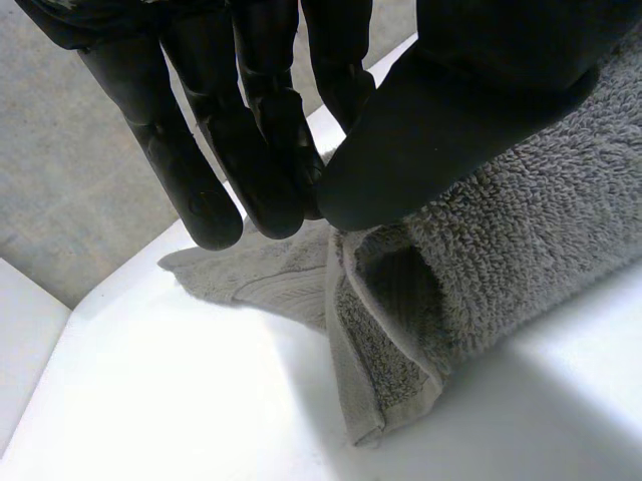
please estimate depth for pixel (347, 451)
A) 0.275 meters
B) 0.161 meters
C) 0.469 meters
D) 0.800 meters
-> B
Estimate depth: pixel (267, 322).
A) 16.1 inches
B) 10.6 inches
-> B
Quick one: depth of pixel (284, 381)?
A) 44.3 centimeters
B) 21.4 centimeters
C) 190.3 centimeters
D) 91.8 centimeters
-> B
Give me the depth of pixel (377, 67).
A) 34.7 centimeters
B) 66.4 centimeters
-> B
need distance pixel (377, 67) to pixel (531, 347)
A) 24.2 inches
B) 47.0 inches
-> A
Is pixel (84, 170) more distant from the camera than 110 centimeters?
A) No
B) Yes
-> A
